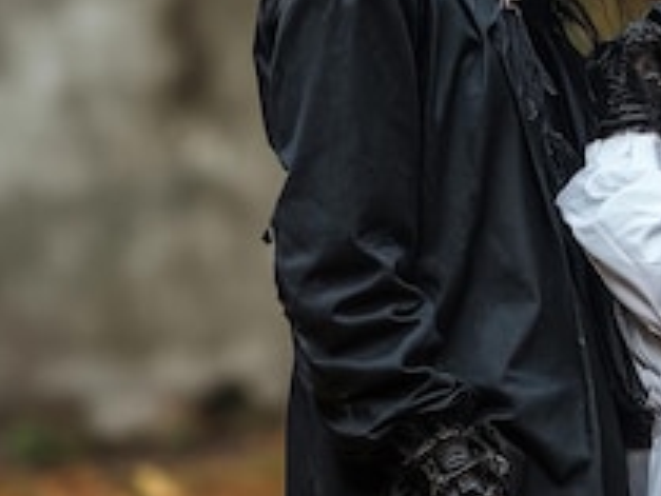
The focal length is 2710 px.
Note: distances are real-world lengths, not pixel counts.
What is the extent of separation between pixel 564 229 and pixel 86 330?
17.1 meters

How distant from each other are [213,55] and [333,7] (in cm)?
1689

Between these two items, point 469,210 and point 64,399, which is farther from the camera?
point 64,399

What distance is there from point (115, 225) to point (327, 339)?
681 inches

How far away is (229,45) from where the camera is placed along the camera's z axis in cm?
2046

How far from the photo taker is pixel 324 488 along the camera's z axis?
3808 mm

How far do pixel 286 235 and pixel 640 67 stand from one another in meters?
0.66

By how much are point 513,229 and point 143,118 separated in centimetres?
1705

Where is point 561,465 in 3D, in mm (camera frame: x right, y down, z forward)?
(316, 299, 3721)

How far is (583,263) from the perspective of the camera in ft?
12.9

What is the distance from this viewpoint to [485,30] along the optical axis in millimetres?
3842

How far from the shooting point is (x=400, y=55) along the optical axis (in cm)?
373

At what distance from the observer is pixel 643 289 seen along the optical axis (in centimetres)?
380

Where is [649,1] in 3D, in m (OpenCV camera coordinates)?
(0.52, -0.40, 4.40)

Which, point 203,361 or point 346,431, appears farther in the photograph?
point 203,361

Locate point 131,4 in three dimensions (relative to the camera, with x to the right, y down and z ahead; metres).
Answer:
(-1.50, -1.84, 20.61)

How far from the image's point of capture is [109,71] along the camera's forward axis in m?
20.7

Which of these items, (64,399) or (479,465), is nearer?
(479,465)

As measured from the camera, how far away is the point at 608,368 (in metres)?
3.98

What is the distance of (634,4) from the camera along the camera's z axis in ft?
15.0

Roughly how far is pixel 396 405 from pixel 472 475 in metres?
0.14
